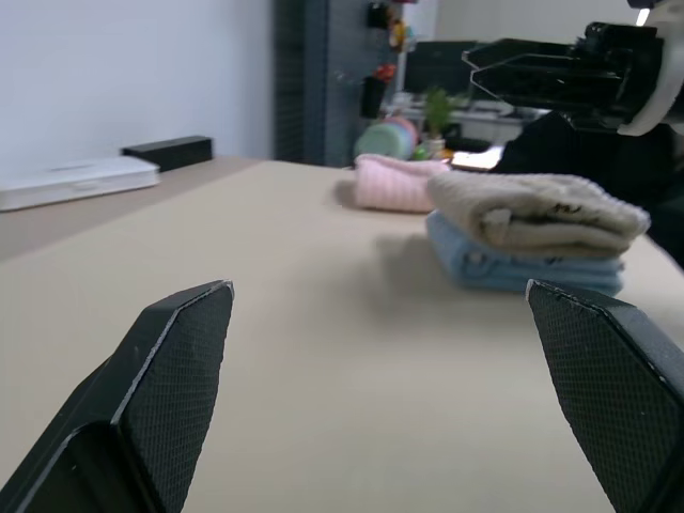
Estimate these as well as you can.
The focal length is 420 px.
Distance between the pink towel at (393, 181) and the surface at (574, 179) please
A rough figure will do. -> About 220 mm.
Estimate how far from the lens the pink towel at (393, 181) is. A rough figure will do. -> About 543 mm.
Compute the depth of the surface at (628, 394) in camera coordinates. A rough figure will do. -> About 66 mm.
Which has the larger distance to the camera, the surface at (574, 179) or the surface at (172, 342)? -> The surface at (574, 179).
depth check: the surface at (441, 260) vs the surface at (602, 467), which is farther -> The surface at (441, 260).
